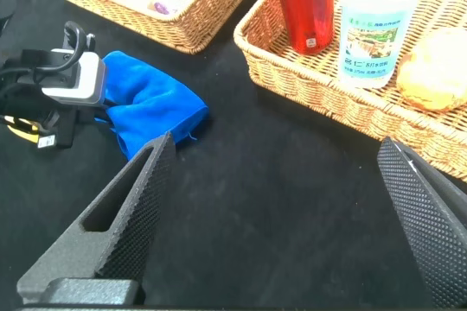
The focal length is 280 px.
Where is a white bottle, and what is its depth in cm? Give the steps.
Position in the image: (375, 18)
Edges: (340, 41), (401, 44)
Size in pixels = sqrt((401 - 340)**2 + (44 - 41)**2) = 61 px
Actual size ~ 5.4 cm
Distance = focal length * actual size / size in pixels = 280 * 5.4 / 61 = 24.8 cm
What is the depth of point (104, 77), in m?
0.255
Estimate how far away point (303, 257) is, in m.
0.273
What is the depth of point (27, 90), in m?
0.252
